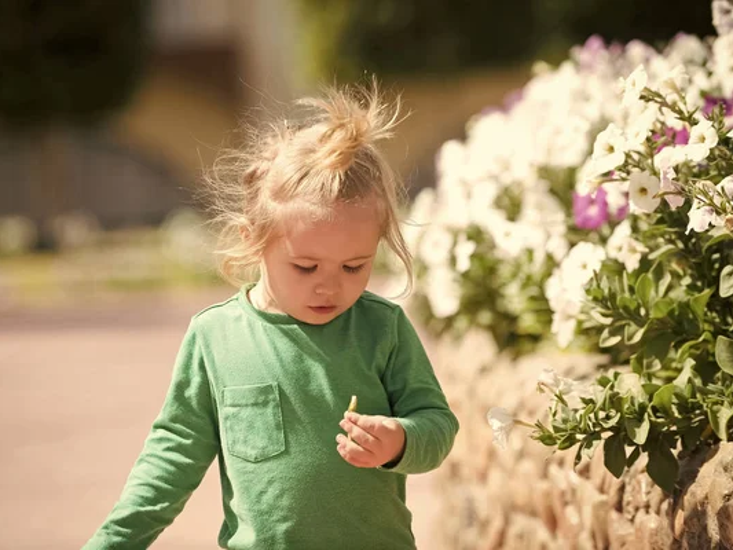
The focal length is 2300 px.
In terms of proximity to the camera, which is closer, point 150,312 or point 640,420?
point 640,420

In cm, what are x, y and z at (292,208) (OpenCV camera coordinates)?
(-13, -12, 418)

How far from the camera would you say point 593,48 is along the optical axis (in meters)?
8.22

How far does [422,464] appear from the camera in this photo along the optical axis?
4.11 metres

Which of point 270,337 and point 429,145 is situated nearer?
point 270,337

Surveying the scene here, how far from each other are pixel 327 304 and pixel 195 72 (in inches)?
1873

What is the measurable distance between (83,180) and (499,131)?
42.2 m

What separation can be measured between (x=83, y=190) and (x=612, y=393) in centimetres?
4604

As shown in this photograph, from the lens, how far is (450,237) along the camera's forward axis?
8353mm

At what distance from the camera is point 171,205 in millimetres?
50885

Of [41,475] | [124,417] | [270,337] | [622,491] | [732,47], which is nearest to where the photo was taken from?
[270,337]

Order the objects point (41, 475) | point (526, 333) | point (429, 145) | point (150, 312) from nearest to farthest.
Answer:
point (526, 333) → point (41, 475) → point (150, 312) → point (429, 145)

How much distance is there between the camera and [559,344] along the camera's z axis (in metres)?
6.26

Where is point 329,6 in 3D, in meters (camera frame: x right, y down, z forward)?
(-0.62, -4.48, 38.31)

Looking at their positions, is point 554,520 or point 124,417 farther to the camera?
point 124,417

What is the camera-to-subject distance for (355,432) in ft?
12.7

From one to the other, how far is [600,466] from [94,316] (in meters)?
18.8

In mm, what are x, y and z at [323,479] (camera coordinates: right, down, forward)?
(-79, 377, 4242)

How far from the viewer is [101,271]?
2965 centimetres

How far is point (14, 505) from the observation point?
983 centimetres

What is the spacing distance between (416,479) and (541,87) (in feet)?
8.59

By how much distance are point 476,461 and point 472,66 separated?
33354mm

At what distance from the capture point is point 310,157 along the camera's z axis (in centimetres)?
424
